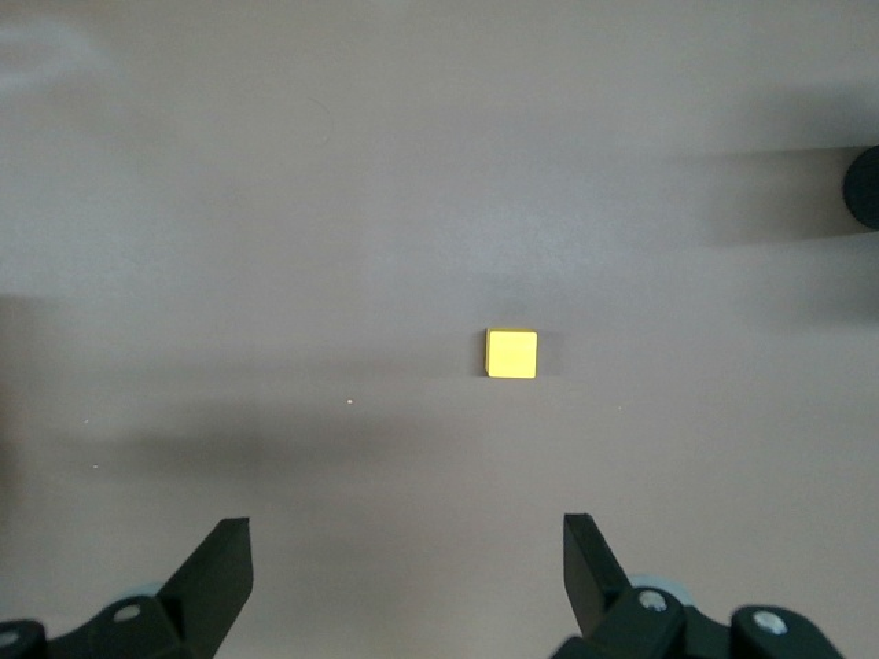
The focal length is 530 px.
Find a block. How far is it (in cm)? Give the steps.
Pixel: (511, 352)
Endpoints: (485, 353), (537, 353)
Size in pixels = 537 - 485 = 52 px
Physical size ≈ 5.5 cm
Distance from the camera = focal length · physical size / size in pixels = 530 · 5.5 / 52 = 56.1 cm
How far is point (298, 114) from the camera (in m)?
0.590
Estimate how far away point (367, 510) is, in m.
0.625
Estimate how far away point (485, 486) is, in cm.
62.0
